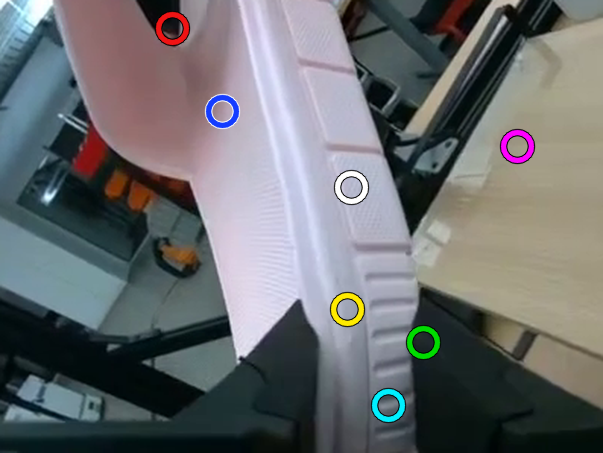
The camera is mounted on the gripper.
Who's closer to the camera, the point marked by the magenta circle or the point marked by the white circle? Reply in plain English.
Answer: It looks like the point marked by the white circle is nearer.
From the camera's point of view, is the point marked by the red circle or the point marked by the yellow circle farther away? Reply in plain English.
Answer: That would be the point marked by the red circle.
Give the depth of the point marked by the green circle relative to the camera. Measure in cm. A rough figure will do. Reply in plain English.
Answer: 8 centimetres from the camera.
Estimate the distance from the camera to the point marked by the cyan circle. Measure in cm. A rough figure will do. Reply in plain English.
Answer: Roughly 9 centimetres from the viewpoint.
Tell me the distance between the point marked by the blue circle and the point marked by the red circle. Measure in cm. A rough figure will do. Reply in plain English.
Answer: It's about 5 centimetres.
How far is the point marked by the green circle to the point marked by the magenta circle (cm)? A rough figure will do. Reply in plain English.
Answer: Around 25 centimetres.
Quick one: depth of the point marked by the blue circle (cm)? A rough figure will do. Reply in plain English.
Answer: 21 centimetres, roughly.
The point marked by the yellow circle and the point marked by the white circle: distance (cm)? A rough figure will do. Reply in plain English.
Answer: They're about 3 centimetres apart.
